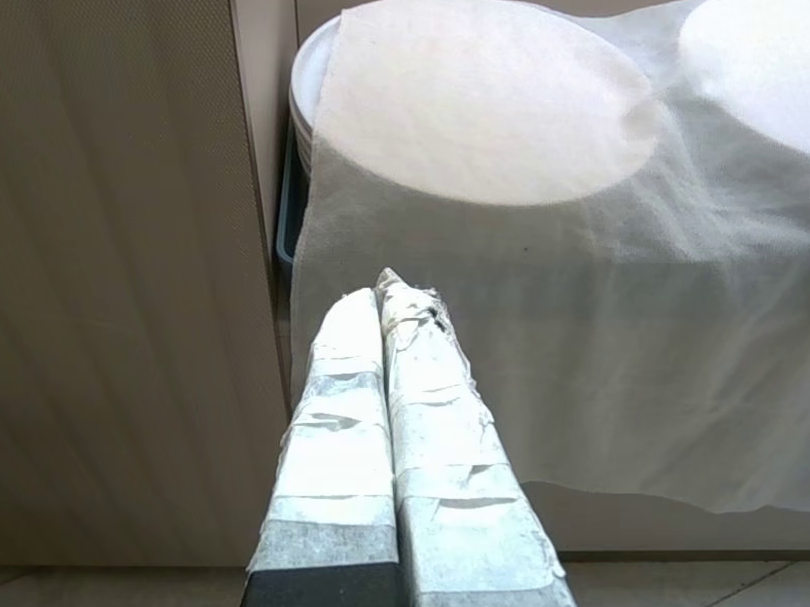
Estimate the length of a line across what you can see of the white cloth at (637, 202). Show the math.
Actual span ≈ 38.1 cm
Opposite edges: (637, 11), (637, 492)
Span in pixels = 492 - 11 = 481 px
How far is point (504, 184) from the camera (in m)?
0.36
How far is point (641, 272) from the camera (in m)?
0.37
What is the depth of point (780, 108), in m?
0.40
